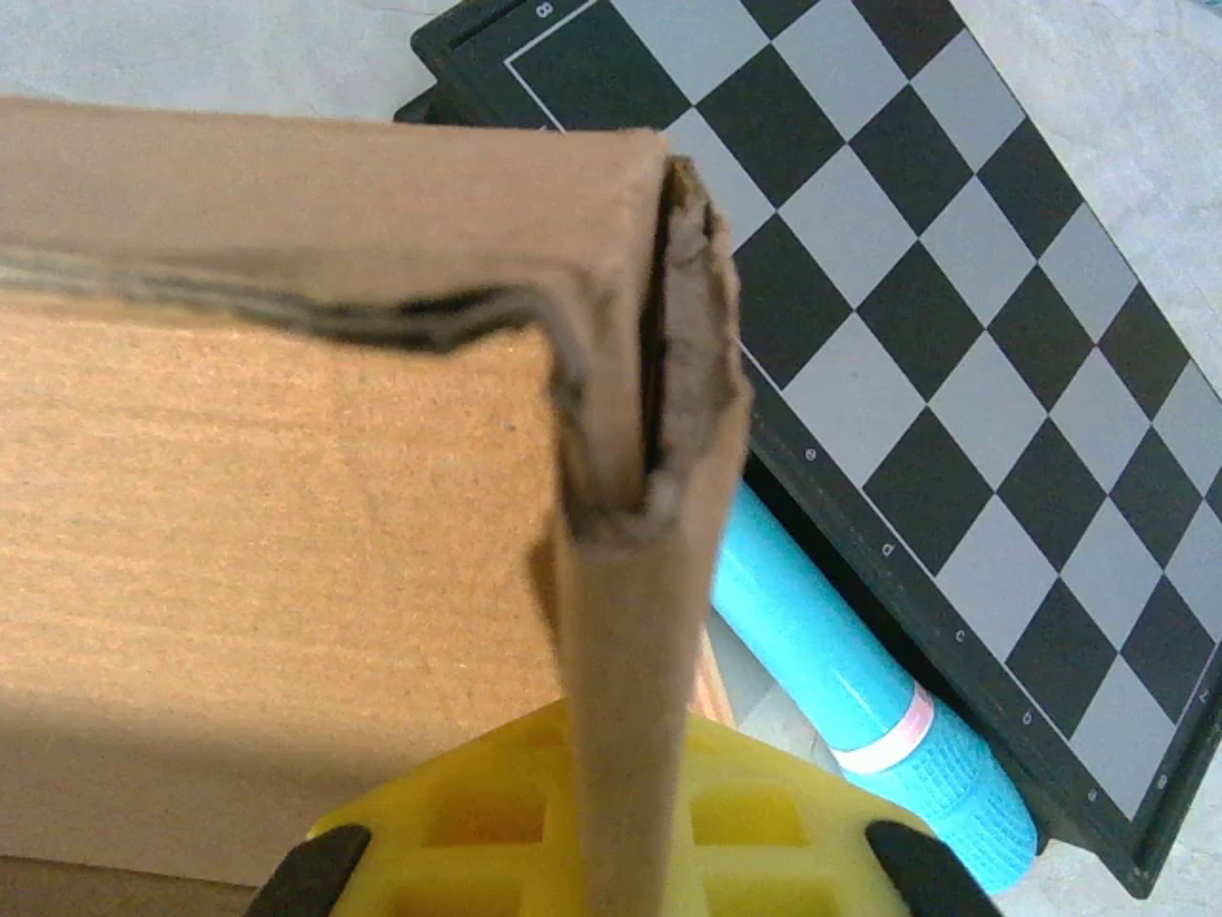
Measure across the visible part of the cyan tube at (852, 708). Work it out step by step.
Actual size ≈ 3.4 cm
Opposite edges: (821, 738), (899, 665)
Apparent size = √((899 - 821)² + (738 - 665)²) = 107 px
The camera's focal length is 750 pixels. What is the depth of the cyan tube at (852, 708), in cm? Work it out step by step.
Distance = focal length · actual size / apparent size = 750 · 3.4 / 107 = 23.8 cm
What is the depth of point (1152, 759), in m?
0.27
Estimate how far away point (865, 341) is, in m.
0.24
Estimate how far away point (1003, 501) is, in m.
0.25
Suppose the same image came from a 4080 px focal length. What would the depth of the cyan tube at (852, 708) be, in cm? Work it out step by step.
Distance = focal length · actual size / apparent size = 4080 · 3.4 / 107 = 129.6 cm
